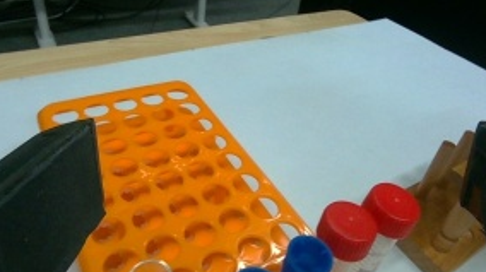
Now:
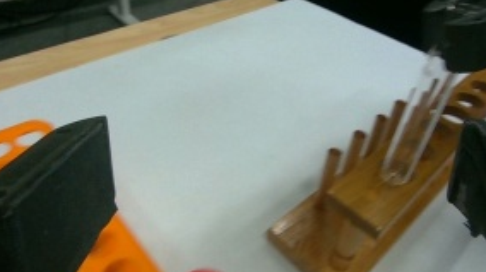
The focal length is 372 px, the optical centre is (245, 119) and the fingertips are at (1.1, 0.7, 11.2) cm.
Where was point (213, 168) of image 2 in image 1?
[317, 151]
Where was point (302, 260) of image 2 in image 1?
[404, 238]
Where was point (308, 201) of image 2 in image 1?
[410, 189]
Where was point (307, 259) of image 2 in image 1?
[408, 237]
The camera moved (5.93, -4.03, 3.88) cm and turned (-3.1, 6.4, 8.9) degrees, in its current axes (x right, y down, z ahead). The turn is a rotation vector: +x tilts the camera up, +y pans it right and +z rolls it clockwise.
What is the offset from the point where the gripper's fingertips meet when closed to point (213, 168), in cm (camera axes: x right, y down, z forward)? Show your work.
Same point in image 1: (317, 151)
Lens distortion: small
Corrected for the turn = (317, 151) rotated by (3.1, -6.4, -8.9) degrees = (277, 122)
Shift in x = 277 - 213 = 64 px
Pixels from centre = 277 - 245 = 32 px
Depth = (focal length · move right - pixels from centre · move ahead) / shift = (372 · 5.93 - 32 · 3.88) / 64 = (2205.96 - 124.16) / 64 = 2081.8 / 64 = 32.5 cm
Right of the camera = (x - centre x) · depth / focal length = (213 - 245) · 32.5 / 372 = -2.8 cm
Down from the camera = (y - centre y) · depth / focal length = (168 - 119) · 32.5 / 372 = 4.3 cm
Offset = (right, down, depth) - fingertips = (-2.8, 4.3, 32.5) - (1.1, 0.7, 11.2) = (-3.9, 3.6, 21.3) cm
Between the fingers? no
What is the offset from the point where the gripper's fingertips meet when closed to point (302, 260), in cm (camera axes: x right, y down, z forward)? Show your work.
Same point in image 1: (404, 238)
Lens distortion: small
Corrected for the turn = (404, 238) rotated by (3.1, -6.4, -8.9) degrees = (369, 190)
Shift in y = 190 - 260 = -70 px
Pixels from centre = 190 - 119 = 71 px
Depth = (focal length · move down - pixels from centre · move ahead) / shift = (372 · (-4.03) - 71 · 3.88) / (-70) = (-1499.16 - 275.48) / (-70) = -1774.64 / (-70) = 25.4 cm
Right of the camera = (x - centre x) · depth / focal length = (302 - 245) · 25.4 / 372 = 3.9 cm
Down from the camera = (y - centre y) · depth / focal length = (260 - 119) · 25.4 / 372 = 9.6 cm
Offset = (right, down, depth) - fingertips = (3.9, 9.6, 25.4) - (1.1, 0.7, 11.2) = (2.8, 8.9, 14.2) cm
Between the fingers? no
